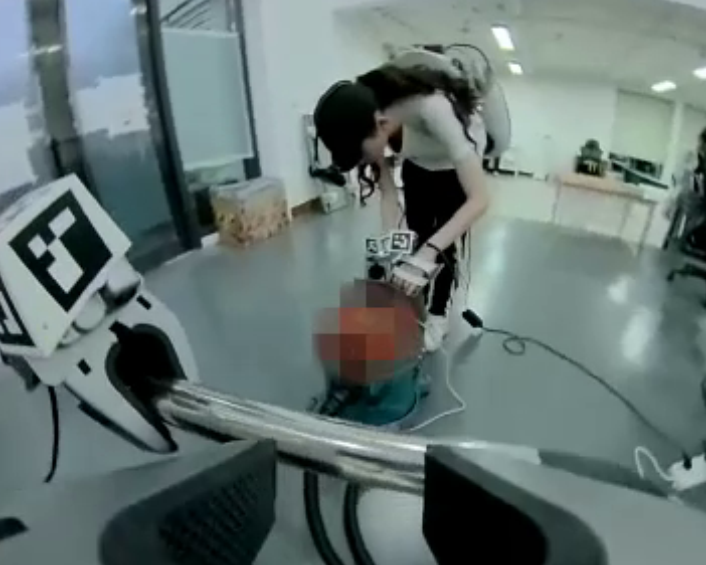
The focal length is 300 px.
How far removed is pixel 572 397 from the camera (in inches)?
40.74

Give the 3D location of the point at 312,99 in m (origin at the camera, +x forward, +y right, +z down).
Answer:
(3.172, -0.444, -2.079)

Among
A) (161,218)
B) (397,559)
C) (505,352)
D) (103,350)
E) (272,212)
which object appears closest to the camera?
(103,350)

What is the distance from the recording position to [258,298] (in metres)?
1.886

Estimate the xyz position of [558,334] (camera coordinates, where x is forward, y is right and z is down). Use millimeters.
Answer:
(1386, 1057, 258)

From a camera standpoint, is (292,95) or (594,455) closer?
(594,455)

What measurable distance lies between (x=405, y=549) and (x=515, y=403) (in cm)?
68.8

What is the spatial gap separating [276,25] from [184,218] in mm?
2110

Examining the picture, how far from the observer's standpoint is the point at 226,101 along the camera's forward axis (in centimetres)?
266.3

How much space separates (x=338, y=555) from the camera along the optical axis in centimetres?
64.6

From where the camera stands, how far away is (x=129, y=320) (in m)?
0.197

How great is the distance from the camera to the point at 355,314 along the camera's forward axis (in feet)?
2.844

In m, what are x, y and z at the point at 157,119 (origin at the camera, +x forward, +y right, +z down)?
(2.134, -1.618, -1.388)

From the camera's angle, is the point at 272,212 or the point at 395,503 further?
the point at 272,212

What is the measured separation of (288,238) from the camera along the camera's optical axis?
2842 mm

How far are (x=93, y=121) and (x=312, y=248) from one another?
79.24 inches

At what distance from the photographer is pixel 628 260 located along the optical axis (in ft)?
7.026

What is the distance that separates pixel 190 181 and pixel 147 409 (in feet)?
9.648

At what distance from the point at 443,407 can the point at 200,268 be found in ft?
7.051

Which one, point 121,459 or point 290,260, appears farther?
point 290,260

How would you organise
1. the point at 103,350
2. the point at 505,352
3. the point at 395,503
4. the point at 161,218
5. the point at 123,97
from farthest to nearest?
the point at 161,218, the point at 123,97, the point at 505,352, the point at 395,503, the point at 103,350

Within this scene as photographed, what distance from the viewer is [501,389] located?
1129mm

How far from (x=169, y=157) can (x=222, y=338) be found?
5.938 ft
